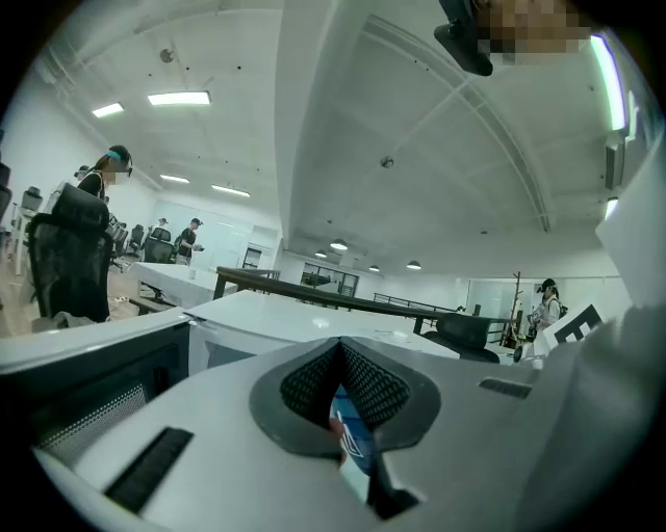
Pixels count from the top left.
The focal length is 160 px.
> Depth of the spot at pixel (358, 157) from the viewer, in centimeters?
About 260.4 centimeters from the camera.
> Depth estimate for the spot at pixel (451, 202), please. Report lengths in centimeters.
That's 303.6 centimeters.
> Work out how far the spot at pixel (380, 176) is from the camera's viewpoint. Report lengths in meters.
Roughly 2.939 meters.
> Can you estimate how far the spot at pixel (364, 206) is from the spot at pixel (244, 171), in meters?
Roughly 3.490 meters in a straight line.
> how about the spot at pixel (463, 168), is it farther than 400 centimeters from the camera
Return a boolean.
False
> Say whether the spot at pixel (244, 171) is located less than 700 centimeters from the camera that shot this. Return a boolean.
True
